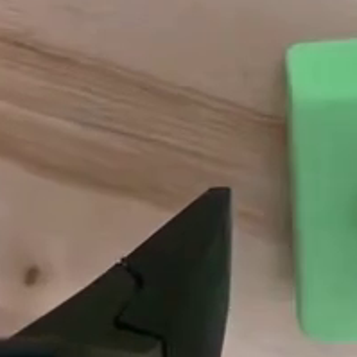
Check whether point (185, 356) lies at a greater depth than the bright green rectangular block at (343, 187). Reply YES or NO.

NO

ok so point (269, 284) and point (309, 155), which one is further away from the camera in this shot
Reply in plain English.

Point (269, 284) is further away.

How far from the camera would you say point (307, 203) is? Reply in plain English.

Estimated at 10.7 cm.

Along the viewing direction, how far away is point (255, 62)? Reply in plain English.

Point (255, 62) sits about 10.8 cm away.

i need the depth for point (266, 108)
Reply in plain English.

Approximately 11.1 cm.

